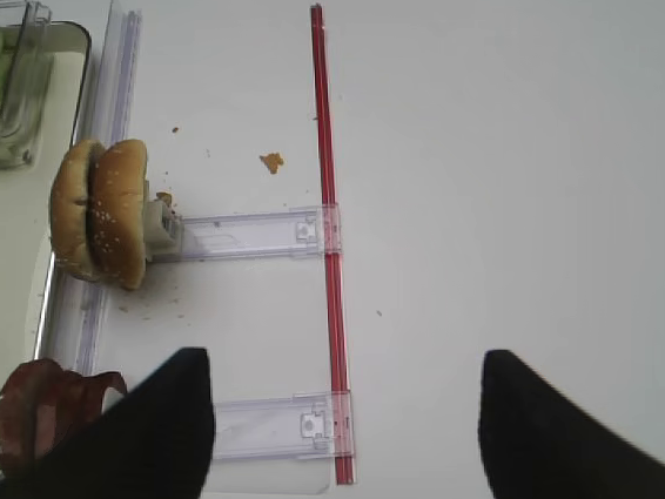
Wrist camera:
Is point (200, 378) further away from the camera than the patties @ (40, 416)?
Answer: nope
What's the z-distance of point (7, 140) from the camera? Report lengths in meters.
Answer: 0.432
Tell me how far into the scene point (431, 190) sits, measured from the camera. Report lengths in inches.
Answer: 16.7
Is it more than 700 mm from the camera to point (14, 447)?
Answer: nope
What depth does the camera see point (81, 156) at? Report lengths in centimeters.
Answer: 33.3
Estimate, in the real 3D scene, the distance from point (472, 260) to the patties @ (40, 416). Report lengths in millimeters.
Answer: 277
